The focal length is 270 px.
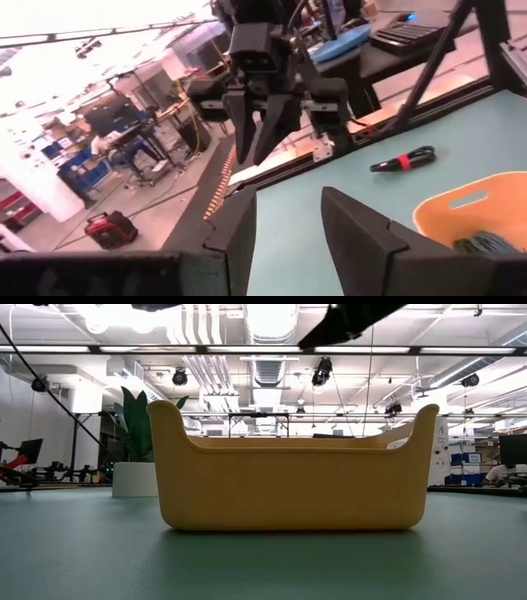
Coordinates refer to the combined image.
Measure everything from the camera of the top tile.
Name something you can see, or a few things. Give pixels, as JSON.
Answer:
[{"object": "black cable", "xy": [401, 160]}]

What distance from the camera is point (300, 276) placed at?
1.564 feet

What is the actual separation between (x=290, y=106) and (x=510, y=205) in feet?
1.088

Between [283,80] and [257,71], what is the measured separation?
28mm

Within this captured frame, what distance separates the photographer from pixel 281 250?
55.5 cm

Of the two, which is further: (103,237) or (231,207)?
(103,237)

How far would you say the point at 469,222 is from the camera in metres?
0.385

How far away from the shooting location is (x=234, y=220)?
73 mm

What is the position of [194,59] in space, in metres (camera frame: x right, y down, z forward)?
(-1.357, -1.726, 5.010)

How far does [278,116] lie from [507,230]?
0.355 metres

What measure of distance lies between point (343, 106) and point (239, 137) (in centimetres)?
12.1

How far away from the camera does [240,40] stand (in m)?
0.284

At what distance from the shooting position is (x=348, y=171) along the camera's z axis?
26.66 inches

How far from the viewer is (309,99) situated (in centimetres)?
30.7

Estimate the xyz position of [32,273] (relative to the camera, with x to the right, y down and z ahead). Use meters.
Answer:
(-0.030, 0.016, 0.034)

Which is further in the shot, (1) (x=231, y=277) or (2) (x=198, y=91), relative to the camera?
(2) (x=198, y=91)

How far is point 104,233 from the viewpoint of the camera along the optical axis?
2.940 metres
